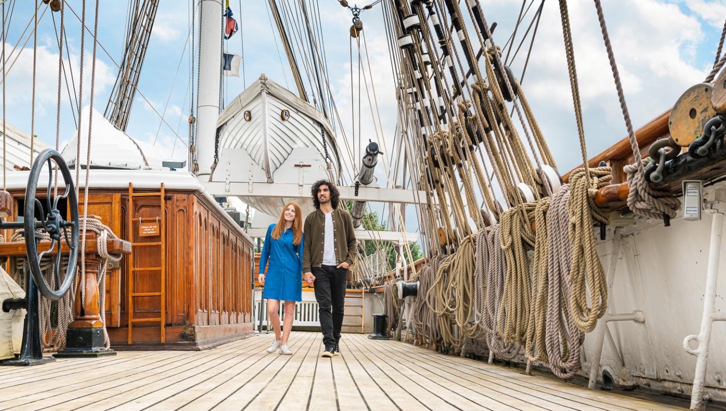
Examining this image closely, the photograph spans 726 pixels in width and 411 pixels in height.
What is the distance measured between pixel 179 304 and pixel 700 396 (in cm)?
403

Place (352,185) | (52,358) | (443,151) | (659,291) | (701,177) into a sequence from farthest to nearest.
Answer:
(352,185) → (443,151) → (52,358) → (659,291) → (701,177)

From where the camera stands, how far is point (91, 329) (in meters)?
4.38

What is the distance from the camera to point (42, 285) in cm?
304

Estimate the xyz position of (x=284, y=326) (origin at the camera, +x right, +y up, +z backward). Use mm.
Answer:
(-562, -865, -4967)

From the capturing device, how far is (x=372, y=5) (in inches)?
352

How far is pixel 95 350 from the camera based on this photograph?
4356mm

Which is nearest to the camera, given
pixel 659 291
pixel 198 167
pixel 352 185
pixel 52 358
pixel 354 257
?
pixel 659 291

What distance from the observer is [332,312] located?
4.93 meters

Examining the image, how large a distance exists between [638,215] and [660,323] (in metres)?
0.42

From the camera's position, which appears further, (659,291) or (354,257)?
(354,257)

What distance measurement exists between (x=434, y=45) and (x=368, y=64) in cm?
381

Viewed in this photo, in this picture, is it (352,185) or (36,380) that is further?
(352,185)

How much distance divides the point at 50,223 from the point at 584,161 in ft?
8.08

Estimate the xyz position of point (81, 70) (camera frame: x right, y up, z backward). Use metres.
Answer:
(-1.65, 0.79, -4.07)

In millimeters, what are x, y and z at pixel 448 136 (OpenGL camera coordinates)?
(688, 554, -5547)

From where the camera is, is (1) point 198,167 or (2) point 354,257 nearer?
(2) point 354,257

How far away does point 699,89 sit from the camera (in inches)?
85.5

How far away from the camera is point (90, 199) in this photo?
5440mm

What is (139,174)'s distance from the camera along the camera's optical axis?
556 cm

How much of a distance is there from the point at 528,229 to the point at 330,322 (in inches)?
65.2

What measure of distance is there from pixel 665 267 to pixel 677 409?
626 mm

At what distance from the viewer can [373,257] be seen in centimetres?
1550
